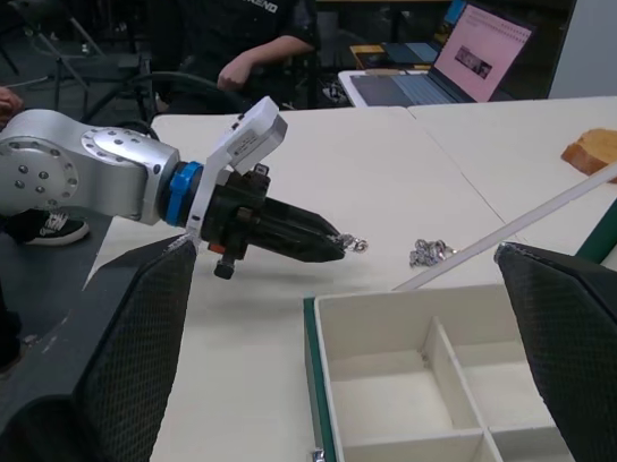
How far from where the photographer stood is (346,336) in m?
0.296

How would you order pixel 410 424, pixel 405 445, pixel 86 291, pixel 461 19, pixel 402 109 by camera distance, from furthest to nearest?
1. pixel 461 19
2. pixel 402 109
3. pixel 410 424
4. pixel 405 445
5. pixel 86 291

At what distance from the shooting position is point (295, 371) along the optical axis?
30.8cm

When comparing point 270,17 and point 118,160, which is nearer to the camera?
point 118,160

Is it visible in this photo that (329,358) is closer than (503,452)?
No

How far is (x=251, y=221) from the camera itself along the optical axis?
311mm

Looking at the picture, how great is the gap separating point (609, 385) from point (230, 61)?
4.660 feet

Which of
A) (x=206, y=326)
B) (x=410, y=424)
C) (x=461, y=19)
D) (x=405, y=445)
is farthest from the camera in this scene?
(x=461, y=19)

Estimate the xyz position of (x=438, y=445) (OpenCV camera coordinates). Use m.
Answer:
(0.068, 0.112, 0.232)

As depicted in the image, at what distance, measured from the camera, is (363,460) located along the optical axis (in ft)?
0.755

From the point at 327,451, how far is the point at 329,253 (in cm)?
15.8

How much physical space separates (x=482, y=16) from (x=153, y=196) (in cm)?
106.9

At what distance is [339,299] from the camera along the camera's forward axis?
0.276 m

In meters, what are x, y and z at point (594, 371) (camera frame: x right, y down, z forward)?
(0.047, 0.023, 0.071)

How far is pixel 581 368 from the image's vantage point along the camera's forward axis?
0.245 ft

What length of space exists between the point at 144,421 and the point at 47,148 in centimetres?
26.6

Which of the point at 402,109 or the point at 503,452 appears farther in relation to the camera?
the point at 402,109

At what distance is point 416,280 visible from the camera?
28.5cm

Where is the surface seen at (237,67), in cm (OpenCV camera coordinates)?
(-20.1, -46.4, 124.0)

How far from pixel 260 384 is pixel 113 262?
9.49 inches

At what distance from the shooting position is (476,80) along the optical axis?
105.7cm

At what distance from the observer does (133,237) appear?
1.363 feet

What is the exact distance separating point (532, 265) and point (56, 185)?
299 millimetres
